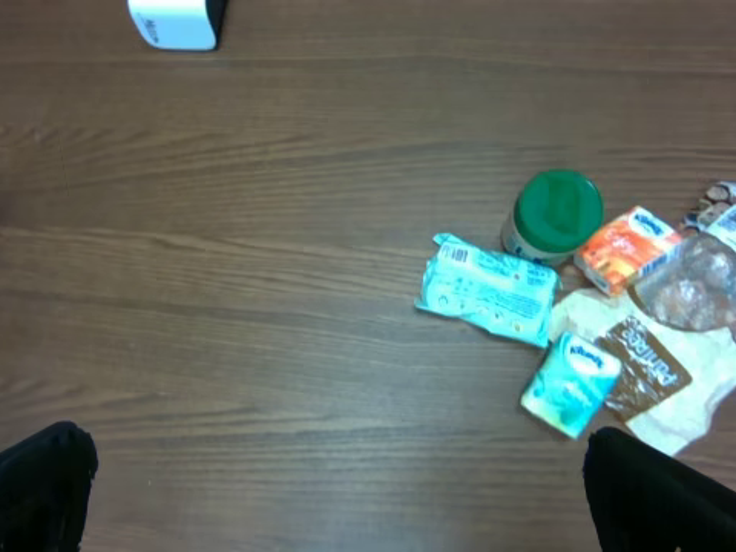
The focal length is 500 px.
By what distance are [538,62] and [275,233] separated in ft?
1.078

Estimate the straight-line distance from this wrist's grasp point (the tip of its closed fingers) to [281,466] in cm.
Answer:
39.0

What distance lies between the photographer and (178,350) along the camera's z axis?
48.5 cm

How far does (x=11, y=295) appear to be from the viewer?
1.691 ft

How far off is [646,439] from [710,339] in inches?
3.84

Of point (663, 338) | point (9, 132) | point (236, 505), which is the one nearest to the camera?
point (663, 338)

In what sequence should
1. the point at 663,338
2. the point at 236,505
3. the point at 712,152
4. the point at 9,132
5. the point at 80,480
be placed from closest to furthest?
the point at 80,480
the point at 663,338
the point at 236,505
the point at 712,152
the point at 9,132

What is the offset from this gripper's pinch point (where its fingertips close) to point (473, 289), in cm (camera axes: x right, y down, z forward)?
(9.8, -2.3, 35.6)

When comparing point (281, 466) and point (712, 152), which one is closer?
point (281, 466)

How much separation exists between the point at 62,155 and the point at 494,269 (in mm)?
491

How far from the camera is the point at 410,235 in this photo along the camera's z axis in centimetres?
49.2

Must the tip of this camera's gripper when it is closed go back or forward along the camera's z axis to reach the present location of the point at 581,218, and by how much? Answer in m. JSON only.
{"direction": "forward", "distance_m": 0.301}

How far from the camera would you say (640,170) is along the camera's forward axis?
19.17 inches

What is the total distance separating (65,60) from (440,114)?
457mm

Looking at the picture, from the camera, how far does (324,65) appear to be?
1.796ft

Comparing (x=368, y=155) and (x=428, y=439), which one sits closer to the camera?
(x=428, y=439)

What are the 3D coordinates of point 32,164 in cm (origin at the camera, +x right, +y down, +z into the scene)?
(-38.5, -12.8, 55.2)

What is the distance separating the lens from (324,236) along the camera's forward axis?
500 millimetres

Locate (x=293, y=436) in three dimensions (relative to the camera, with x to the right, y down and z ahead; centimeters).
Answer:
(-6.9, 14.8, 45.6)

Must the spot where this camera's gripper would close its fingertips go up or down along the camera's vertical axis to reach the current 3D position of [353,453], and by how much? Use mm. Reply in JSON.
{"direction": "down", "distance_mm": 125}

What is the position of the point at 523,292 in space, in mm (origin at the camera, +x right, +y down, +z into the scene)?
(135, 14, 438)

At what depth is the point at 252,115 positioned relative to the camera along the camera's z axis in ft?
1.773

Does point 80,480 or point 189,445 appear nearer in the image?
point 80,480

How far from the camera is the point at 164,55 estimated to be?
57.1cm

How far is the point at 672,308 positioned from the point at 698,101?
225mm

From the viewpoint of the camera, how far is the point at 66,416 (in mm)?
479

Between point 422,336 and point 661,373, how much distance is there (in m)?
0.198
